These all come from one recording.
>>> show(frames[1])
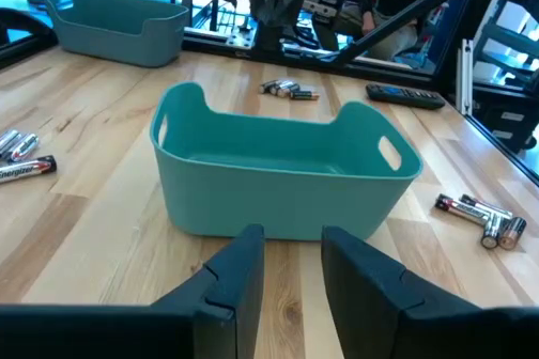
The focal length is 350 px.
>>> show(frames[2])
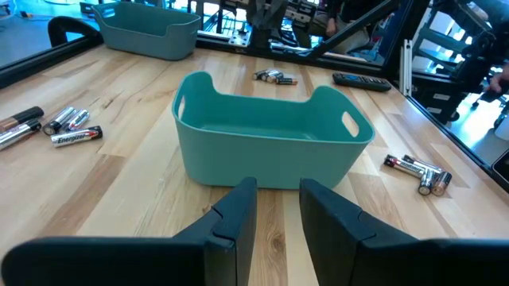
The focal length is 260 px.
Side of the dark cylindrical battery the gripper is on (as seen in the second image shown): right
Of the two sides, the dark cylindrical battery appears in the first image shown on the left.
